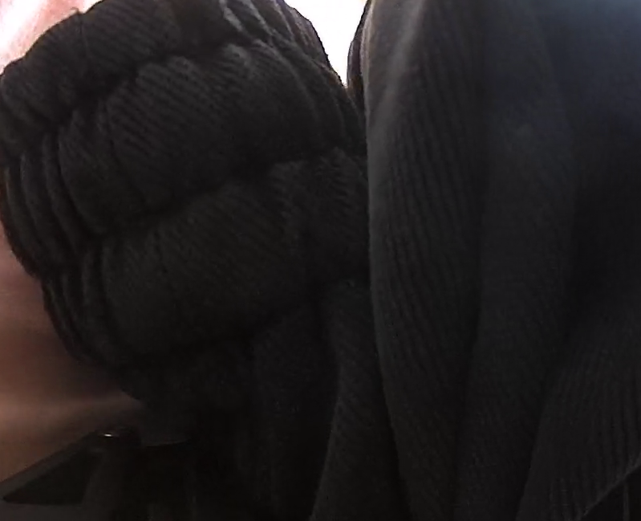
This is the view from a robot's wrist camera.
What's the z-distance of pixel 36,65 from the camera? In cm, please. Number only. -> 7.9
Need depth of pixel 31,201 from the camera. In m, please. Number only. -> 0.079
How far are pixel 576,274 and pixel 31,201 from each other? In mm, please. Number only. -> 73
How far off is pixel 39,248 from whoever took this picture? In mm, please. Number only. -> 81
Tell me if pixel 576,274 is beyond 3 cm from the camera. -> Yes
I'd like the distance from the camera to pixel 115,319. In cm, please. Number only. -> 7.9
